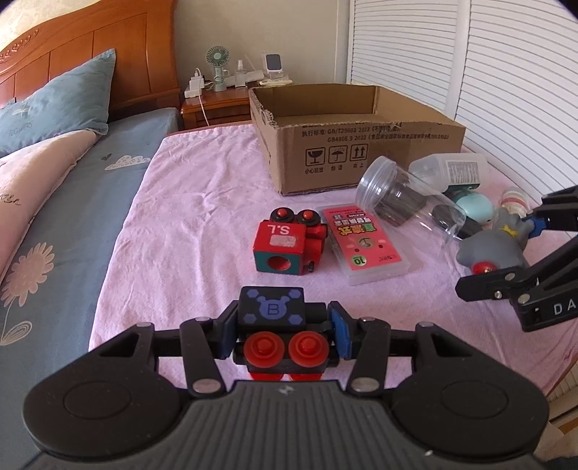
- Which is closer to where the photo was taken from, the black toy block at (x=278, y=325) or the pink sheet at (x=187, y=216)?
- the black toy block
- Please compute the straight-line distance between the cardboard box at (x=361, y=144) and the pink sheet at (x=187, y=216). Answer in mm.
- 192 mm
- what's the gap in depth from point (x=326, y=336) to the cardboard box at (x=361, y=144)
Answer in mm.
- 133 mm
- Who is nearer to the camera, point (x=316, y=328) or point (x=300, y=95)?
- point (x=316, y=328)
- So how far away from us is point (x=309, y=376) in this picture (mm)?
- 116 mm
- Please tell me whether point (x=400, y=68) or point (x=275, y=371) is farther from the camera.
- point (x=400, y=68)
